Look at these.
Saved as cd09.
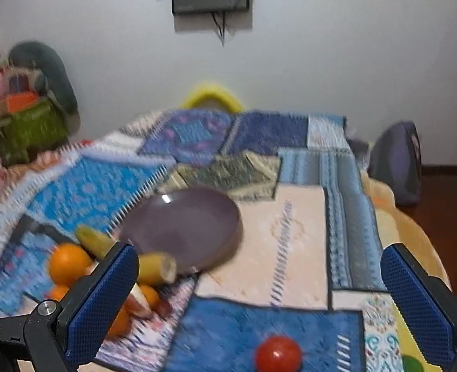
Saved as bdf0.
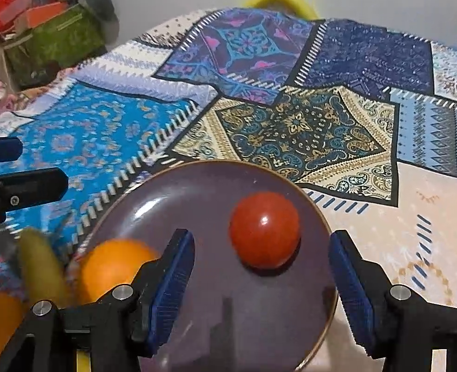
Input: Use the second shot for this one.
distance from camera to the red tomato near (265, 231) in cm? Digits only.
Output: 17.3
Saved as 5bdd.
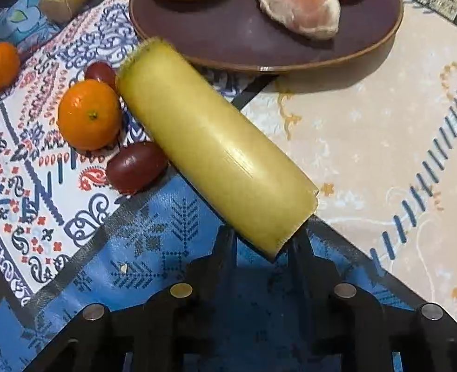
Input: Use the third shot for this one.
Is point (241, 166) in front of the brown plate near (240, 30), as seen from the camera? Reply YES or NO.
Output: YES
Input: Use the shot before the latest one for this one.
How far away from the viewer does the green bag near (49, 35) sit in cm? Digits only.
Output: 105.0
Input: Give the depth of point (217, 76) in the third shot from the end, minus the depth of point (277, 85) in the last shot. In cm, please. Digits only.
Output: 130.9
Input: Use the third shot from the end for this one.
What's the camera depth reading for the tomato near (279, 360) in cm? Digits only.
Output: 23.3
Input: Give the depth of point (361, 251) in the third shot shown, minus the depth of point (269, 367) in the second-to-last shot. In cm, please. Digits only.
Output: -2.6
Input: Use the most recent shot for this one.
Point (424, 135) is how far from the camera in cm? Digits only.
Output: 13.5
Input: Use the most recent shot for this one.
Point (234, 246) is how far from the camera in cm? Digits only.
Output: 11.0
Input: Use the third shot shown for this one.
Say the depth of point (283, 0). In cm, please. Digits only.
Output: 13.9
